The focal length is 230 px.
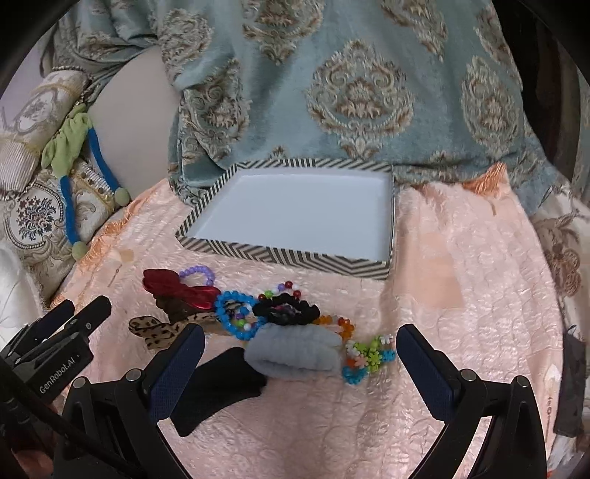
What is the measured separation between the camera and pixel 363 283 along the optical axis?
0.856ft

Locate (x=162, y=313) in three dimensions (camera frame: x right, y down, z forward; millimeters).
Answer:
(-188, 72, 272)

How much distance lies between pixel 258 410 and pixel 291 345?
0.07 meters

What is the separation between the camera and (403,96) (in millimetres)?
307

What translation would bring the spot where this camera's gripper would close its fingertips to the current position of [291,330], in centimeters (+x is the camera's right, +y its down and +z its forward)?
(-0.6, 2.7, 7.2)

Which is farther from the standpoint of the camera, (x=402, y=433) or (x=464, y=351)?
(x=464, y=351)

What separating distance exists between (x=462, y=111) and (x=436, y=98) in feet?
0.23

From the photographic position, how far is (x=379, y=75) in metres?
0.30

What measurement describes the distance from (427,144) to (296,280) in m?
0.36

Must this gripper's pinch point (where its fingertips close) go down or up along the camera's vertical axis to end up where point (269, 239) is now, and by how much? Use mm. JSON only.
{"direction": "up", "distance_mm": 68}

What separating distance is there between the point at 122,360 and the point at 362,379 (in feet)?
1.00

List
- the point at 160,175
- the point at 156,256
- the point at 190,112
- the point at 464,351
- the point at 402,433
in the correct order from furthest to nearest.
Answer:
the point at 160,175, the point at 190,112, the point at 156,256, the point at 464,351, the point at 402,433

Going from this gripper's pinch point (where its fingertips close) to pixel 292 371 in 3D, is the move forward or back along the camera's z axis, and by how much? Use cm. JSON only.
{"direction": "forward", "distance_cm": 5.5}

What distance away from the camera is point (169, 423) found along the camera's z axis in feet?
0.55

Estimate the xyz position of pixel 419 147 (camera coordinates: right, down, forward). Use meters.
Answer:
(0.235, -0.217, 0.350)

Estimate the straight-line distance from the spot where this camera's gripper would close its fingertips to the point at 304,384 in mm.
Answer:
99

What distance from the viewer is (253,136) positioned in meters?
0.43

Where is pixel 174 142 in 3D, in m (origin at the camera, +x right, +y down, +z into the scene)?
(-0.301, -0.291, 0.442)

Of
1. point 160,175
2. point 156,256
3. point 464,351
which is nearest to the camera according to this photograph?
point 464,351

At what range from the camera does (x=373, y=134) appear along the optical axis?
36.9 centimetres

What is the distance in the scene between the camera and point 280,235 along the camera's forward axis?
1.096ft

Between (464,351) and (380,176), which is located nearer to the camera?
(464,351)

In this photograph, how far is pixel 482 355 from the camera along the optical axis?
0.16 m

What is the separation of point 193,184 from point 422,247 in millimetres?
483

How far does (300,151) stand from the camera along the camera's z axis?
417 millimetres

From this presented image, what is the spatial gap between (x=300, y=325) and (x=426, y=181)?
327mm

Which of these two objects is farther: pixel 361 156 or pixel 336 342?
pixel 361 156
